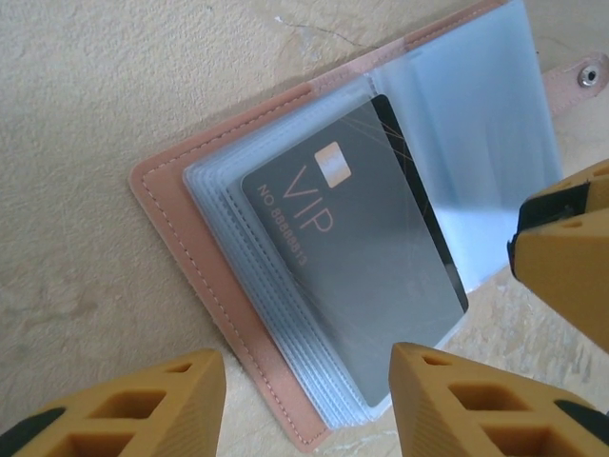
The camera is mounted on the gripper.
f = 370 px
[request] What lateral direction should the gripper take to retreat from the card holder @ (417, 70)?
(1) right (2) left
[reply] (2) left
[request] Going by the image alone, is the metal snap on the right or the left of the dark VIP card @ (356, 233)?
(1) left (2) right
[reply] (2) right
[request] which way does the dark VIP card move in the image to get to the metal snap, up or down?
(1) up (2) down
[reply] (1) up
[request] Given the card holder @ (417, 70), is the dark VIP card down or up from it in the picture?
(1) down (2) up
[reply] (1) down
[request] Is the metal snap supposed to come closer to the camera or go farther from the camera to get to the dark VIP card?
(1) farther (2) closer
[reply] (2) closer
